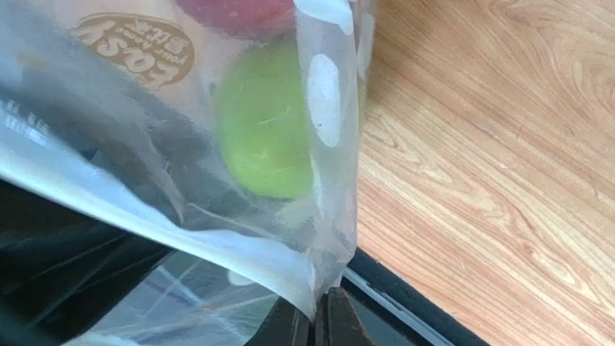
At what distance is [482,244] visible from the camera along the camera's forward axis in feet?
1.078

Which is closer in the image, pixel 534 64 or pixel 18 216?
pixel 18 216

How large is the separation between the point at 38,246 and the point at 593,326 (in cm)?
26.9

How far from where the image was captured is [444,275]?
13.92 inches

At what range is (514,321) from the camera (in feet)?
1.111

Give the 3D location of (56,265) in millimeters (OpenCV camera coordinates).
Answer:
(-81, 30, 195)

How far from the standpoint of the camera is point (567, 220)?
0.962ft

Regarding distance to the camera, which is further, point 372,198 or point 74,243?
point 372,198

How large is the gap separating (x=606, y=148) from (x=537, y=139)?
0.030 meters

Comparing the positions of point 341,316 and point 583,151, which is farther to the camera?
point 583,151

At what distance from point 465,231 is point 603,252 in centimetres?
7.0

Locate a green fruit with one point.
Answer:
(266, 122)

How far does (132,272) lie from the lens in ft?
0.718

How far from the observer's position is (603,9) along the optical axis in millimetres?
246

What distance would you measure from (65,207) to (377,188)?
204mm

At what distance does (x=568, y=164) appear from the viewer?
0.282 m

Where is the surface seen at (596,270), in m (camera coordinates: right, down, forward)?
(0.142, 0.048, 0.296)

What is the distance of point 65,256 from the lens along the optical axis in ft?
0.643
